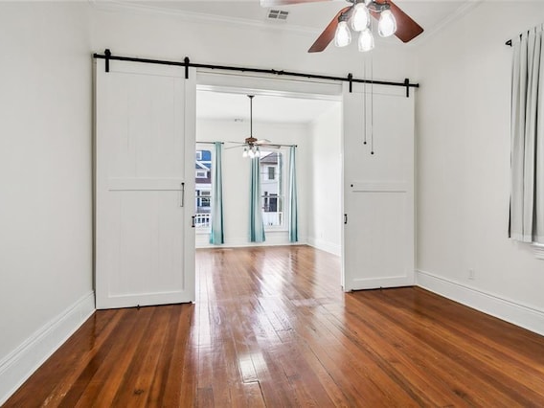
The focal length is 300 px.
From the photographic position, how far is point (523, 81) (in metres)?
2.68

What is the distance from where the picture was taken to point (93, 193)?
3.20 m

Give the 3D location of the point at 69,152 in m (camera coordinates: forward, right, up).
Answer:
(2.68, -1.78, 0.45)

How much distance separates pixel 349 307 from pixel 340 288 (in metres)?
0.71

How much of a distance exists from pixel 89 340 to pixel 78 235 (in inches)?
37.5

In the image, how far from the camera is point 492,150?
3.08 m

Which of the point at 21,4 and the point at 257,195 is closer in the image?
the point at 21,4

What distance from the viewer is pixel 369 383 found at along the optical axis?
1.87 meters

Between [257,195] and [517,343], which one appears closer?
[517,343]

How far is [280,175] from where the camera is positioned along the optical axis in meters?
8.28

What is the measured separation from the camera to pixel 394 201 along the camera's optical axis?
4.00 meters

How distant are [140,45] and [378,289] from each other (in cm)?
404

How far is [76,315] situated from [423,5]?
467 centimetres

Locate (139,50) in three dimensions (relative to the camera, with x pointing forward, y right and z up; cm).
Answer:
(333, -145, 168)

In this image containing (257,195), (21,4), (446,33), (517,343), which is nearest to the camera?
(21,4)

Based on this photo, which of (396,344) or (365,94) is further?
(365,94)

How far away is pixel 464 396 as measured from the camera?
174cm

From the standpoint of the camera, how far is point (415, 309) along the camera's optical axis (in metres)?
3.18

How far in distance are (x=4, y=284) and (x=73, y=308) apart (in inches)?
40.8

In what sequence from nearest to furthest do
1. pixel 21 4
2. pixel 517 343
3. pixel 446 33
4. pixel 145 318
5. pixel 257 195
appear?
pixel 21 4 → pixel 517 343 → pixel 145 318 → pixel 446 33 → pixel 257 195

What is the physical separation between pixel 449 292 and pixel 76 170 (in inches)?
165

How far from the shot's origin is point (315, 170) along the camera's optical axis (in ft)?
25.2

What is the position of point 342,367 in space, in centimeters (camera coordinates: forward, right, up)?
(206, 48, -111)
